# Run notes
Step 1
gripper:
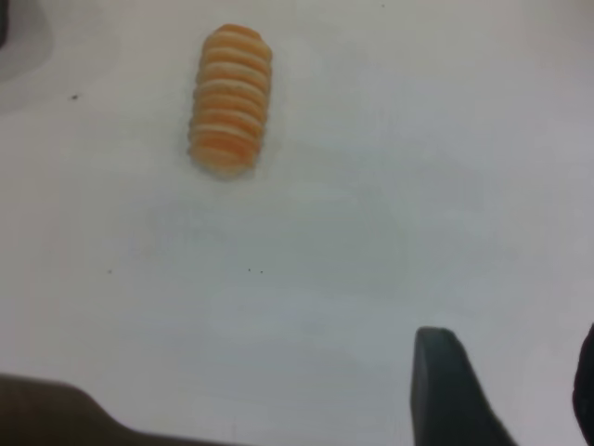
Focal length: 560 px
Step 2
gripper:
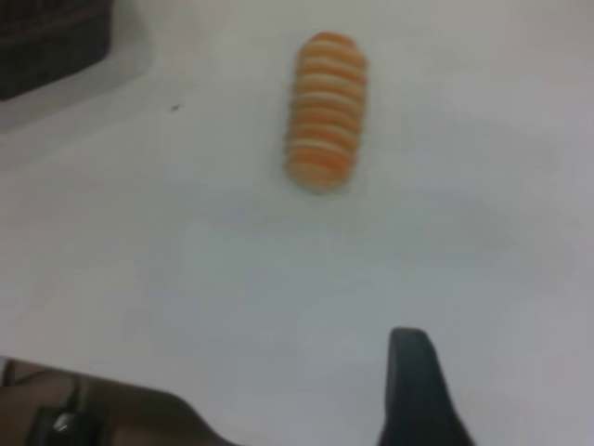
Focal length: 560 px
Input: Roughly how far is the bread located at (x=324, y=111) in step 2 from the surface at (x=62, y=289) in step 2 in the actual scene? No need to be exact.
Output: 255 millimeters
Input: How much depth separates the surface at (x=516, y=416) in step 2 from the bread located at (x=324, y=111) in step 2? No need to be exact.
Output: 63 millimeters
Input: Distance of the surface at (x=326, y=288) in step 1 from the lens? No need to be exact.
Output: 443 millimeters
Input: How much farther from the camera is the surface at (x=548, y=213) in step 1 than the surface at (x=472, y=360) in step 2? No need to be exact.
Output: 72 millimeters
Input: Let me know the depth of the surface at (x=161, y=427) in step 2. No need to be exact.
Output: 410 millimeters
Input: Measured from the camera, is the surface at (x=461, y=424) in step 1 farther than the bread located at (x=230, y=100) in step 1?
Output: nope
